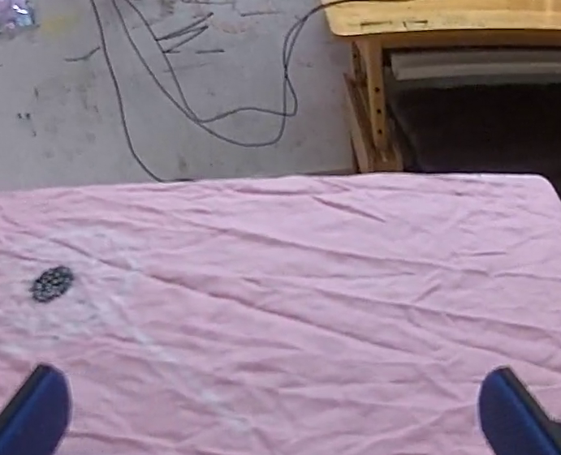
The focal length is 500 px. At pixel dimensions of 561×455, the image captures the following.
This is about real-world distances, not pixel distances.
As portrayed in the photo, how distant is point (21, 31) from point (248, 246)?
66.50 inches

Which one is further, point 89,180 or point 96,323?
point 89,180

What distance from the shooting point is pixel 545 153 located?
981 millimetres

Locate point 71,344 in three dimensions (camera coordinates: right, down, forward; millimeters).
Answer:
(-128, 71, 282)

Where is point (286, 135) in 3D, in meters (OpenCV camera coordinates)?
(0.023, -0.324, 1.732)

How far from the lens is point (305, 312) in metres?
0.283

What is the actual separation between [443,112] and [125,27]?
42.19 inches

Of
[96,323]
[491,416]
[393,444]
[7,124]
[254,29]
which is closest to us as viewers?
[491,416]

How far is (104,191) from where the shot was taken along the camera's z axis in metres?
0.450

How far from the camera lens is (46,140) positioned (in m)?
1.783

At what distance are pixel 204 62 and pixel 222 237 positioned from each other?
1386mm

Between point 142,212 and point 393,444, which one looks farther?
point 142,212

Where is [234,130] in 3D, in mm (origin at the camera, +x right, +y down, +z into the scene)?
(-162, -340, 1735)

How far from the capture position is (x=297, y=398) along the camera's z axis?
232 millimetres

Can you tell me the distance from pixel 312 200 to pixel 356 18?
79.0cm

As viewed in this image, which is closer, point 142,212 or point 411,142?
point 142,212

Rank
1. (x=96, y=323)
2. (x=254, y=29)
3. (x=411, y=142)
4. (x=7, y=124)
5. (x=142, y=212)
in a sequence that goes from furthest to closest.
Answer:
(x=7, y=124), (x=254, y=29), (x=411, y=142), (x=142, y=212), (x=96, y=323)

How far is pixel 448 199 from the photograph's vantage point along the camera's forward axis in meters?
0.358

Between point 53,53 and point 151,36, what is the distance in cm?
38.3

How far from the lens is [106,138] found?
69.69 inches

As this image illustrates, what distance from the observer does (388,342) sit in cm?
25.4

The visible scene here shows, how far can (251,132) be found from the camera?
1.735 metres

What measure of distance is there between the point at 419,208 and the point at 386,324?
0.119m
